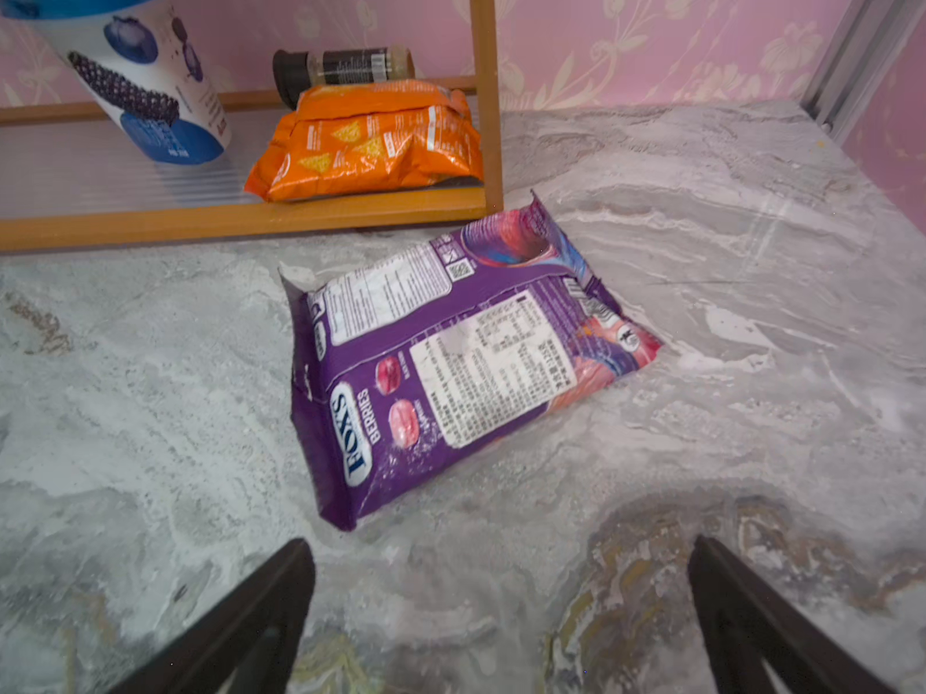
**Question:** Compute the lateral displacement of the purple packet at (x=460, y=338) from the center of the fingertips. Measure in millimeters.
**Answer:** Left by 17 mm.

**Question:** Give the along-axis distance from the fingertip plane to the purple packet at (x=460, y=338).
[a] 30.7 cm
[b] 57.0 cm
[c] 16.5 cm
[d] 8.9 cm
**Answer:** [d] 8.9 cm

